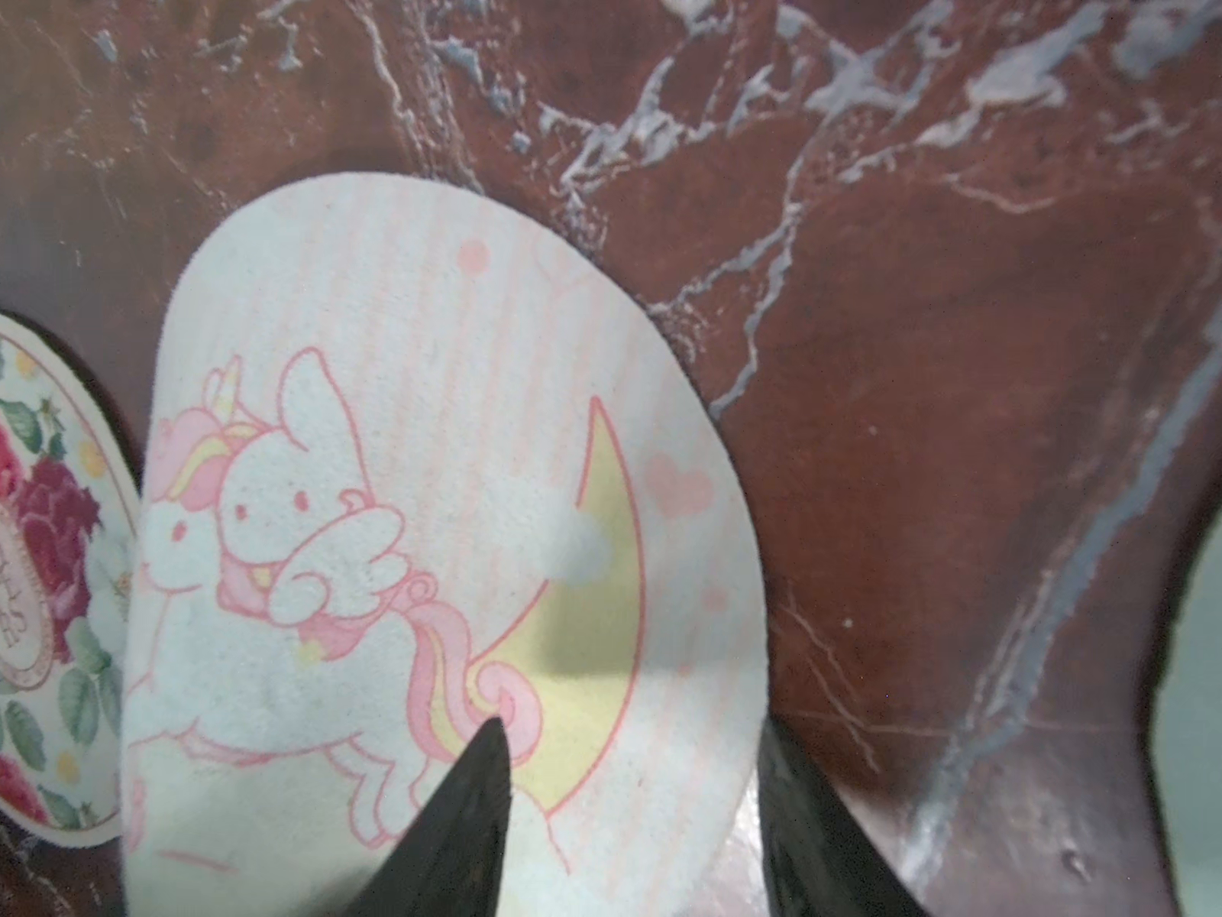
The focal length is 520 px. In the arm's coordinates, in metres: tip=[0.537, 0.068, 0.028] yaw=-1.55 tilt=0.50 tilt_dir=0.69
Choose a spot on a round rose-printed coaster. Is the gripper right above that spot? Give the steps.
Round rose-printed coaster: at (22, 491)
Where the gripper would land: (641, 723)
Offset right in the picture ≈ -0.215 m
Offset up in the picture ≈ 0.031 m
Picture right, in the arm's axes = (cos(yaw), sin(yaw)) = (cos(-1.55), sin(-1.55)) = (0.021, -1.000)
Picture up, in the arm's axes = (-sin(yaw), cos(yaw)) = (1.000, 0.021)
Move = offset right * picture right + offset up * picture up = -0.215 * (0.021, -1.000) + 0.031 * (1.000, 0.021) = (0.026, 0.216) m
Goal = tip + move = (0.537, 0.068) + (0.026, 0.216) = (0.563, 0.284) m
Distance to move = sqrt(0.026^2 + 0.216^2) = 0.218 m
Lined up (within 0.02 m)? 0.218 >= 0.02, so no
